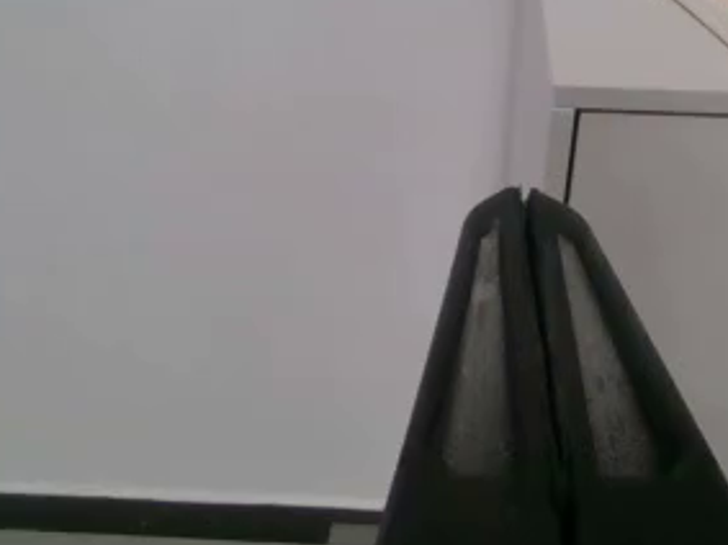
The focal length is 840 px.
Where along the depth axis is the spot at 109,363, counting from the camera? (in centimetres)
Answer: ~59 centimetres
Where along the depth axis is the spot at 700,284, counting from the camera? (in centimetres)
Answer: ~26 centimetres
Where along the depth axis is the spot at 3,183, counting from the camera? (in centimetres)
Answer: ~50 centimetres
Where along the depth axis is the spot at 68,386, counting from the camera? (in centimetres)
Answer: ~61 centimetres
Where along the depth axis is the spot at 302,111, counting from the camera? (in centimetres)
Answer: ~46 centimetres
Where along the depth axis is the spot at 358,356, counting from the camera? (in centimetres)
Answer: ~56 centimetres
